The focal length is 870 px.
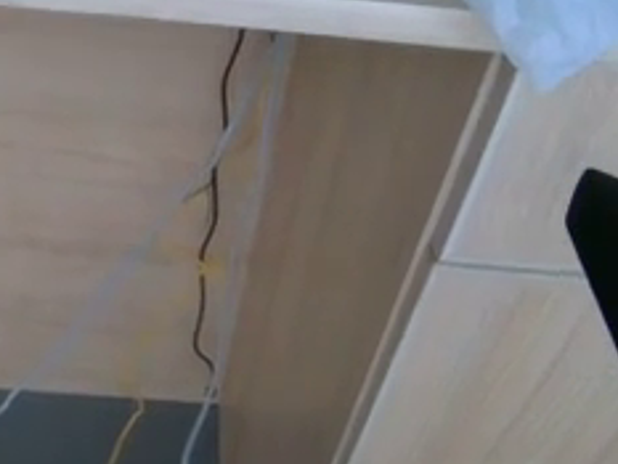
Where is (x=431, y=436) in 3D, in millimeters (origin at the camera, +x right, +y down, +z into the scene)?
(78, 135, 594)

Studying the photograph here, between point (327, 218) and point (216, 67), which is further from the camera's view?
point (216, 67)

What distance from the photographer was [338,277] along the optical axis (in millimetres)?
657

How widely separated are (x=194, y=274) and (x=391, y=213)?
0.567 metres

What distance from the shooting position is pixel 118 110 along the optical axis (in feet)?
3.035

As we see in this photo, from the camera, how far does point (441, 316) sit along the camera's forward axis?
51.3 centimetres

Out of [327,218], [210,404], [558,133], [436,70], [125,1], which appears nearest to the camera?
[125,1]

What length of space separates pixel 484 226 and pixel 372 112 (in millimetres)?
162

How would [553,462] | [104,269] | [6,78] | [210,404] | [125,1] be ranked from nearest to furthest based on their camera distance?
[125,1] < [553,462] < [6,78] < [104,269] < [210,404]

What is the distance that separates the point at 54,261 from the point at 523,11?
2.747 feet

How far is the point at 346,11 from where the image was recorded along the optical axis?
1.217ft

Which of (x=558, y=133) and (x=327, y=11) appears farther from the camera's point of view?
(x=558, y=133)

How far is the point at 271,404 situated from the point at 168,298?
30.4 centimetres

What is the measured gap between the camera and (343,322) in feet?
2.072

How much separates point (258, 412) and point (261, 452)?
0.153 ft

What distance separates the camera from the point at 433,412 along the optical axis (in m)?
0.576

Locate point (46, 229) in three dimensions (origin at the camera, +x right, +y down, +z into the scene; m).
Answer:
(-0.319, -0.002, 1.027)

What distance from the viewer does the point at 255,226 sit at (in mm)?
1027

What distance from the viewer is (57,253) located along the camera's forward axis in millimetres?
1055

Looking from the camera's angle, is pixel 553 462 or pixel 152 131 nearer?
pixel 553 462

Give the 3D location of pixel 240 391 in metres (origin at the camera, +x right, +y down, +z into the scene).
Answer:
(-0.086, 0.194, 1.062)

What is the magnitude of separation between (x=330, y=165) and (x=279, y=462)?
0.946 feet

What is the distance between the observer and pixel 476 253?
48.1 centimetres
